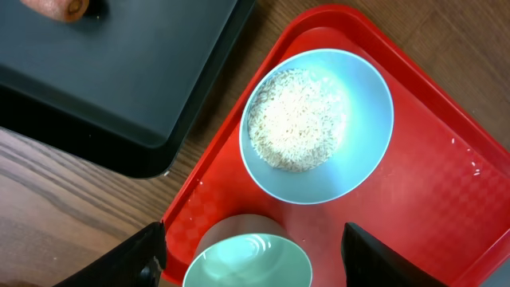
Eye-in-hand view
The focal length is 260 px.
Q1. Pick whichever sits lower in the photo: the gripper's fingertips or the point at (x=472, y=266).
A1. In the photo, the point at (x=472, y=266) appears lower than the gripper's fingertips.

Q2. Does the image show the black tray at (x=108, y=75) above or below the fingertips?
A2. The black tray at (x=108, y=75) appears above the fingertips in the image.

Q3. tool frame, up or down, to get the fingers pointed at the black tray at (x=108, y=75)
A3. It's up in the gripper's frame.

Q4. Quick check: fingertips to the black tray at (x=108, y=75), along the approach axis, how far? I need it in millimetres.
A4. 131 mm or so.

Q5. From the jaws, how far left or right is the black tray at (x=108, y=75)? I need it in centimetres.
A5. I'd say 11 cm left.

